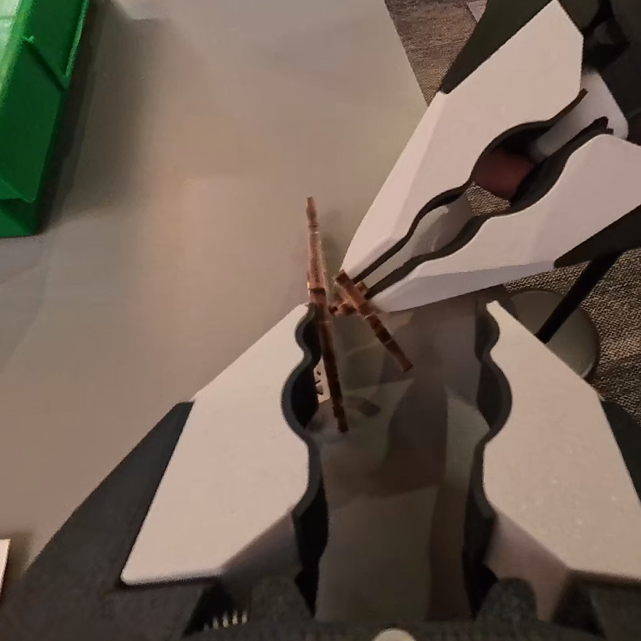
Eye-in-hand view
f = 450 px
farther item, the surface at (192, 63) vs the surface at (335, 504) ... the surface at (192, 63)
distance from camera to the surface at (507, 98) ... 12cm
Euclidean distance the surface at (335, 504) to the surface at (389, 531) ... 2cm
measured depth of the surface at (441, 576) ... 14cm
